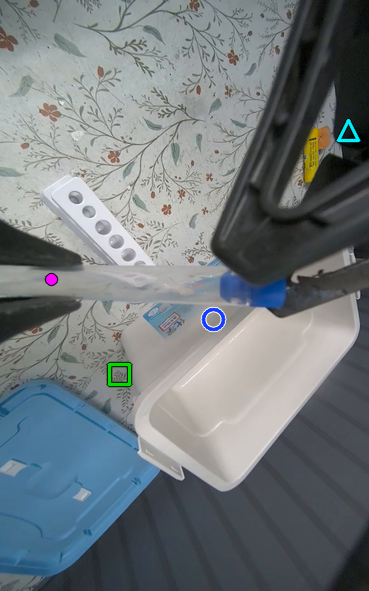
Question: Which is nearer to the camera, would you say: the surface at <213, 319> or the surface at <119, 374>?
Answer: The surface at <213, 319>

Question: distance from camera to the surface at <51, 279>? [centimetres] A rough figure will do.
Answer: 8 centimetres

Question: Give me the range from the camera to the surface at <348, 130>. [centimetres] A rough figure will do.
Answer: 8 centimetres

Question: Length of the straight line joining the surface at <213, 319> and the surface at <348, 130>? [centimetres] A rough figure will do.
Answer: 19 centimetres

